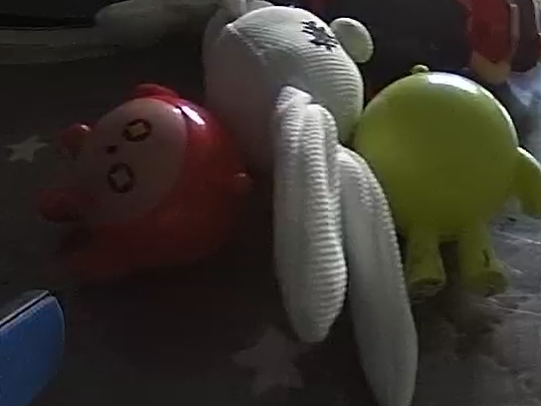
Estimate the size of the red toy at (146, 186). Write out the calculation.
Real span ≈ 4.5 cm
Edges: (118, 106), (174, 264)
Span in pixels = √((174 − 118)² + (264 − 106)²) = 168 px
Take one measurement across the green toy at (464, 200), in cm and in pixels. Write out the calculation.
Real span ≈ 6.6 cm
Edges: (413, 71), (499, 287)
Span in pixels = √((499 − 413)² + (287 − 71)²) = 232 px
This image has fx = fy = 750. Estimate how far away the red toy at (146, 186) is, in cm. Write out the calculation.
Depth = focal length × real span / span in pixels = 750 × 4.5 / 168 = 20.1 cm
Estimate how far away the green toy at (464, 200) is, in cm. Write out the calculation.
Depth = focal length × real span / span in pixels = 750 × 6.6 / 232 = 21.3 cm
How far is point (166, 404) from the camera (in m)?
0.178
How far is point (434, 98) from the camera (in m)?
0.204
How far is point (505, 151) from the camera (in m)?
0.200
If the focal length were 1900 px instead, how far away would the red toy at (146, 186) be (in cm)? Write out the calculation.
Depth = focal length × real span / span in pixels = 1900 × 4.5 / 168 = 50.9 cm
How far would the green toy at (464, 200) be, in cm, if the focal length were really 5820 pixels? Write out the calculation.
Depth = focal length × real span / span in pixels = 5820 × 6.6 / 232 = 165.6 cm
